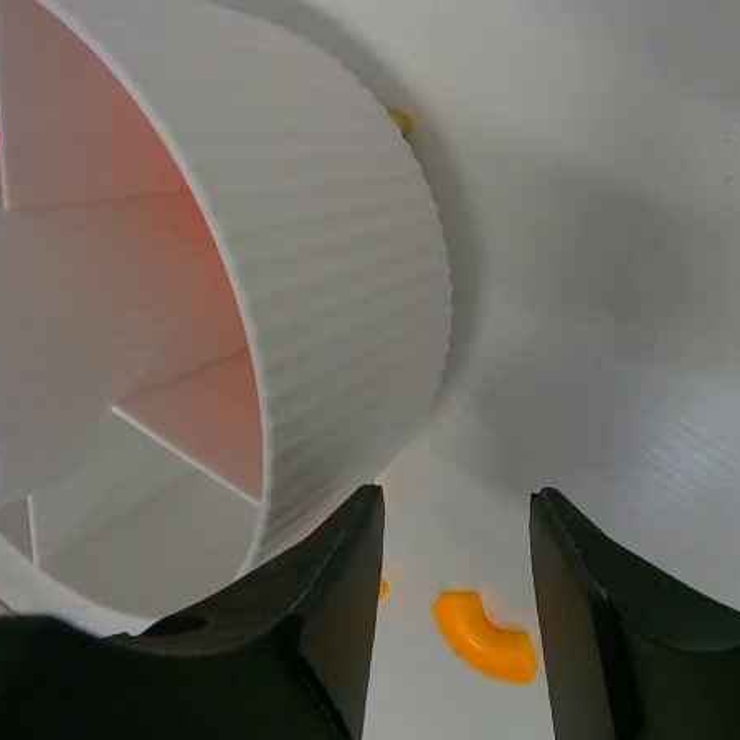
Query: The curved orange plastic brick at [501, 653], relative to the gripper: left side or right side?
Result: right
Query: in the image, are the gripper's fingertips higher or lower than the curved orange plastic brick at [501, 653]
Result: higher
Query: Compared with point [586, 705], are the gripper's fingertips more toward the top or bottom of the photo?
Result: top
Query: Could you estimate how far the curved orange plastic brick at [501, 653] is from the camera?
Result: 0.235 m
